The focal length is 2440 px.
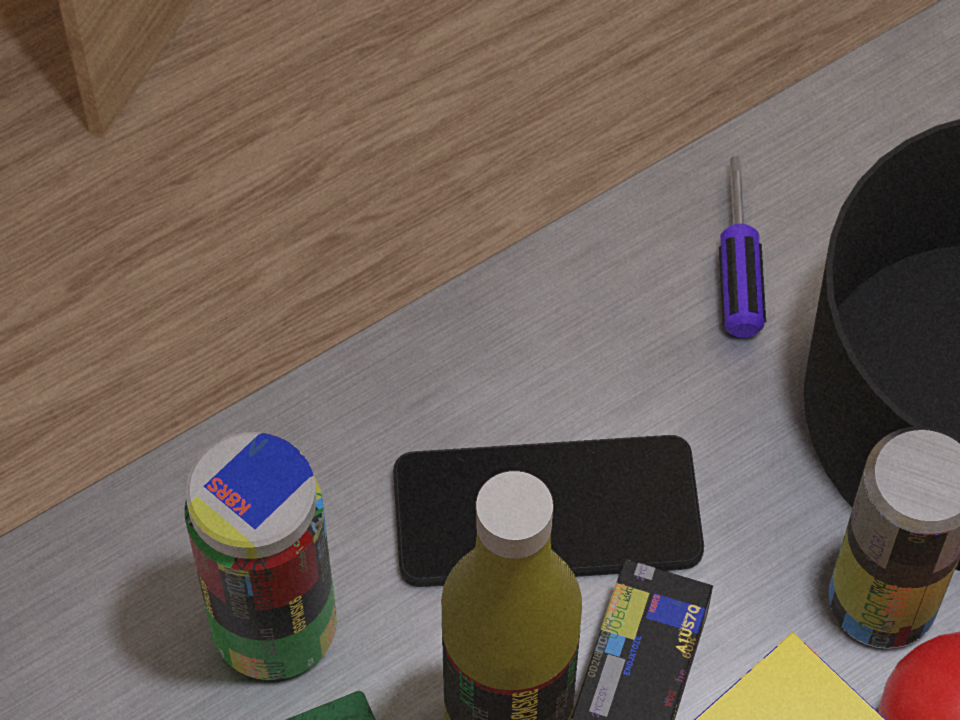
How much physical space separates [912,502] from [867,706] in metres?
0.126

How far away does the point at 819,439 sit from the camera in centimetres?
121.3

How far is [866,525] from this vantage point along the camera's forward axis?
1086 mm

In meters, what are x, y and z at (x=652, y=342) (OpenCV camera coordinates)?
(0.089, -0.009, 1.259)

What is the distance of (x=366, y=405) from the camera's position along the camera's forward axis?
124.0cm

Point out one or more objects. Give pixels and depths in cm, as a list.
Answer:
- phone [587,489]: 120.7 cm
- jar [261,555]: 104.6 cm

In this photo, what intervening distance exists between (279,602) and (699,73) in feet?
3.659

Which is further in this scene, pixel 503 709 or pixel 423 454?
pixel 423 454

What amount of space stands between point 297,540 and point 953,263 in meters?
0.416

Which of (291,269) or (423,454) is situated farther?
(291,269)

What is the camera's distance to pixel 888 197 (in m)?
1.212

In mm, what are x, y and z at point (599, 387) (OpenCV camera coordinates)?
(61, 14, 1245)

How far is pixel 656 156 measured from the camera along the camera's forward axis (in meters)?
2.062

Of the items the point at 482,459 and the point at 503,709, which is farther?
the point at 482,459

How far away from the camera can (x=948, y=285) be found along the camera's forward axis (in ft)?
4.172

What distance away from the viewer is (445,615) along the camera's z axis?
1.029 meters

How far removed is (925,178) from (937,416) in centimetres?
12.0

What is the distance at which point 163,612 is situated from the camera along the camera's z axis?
1183 millimetres
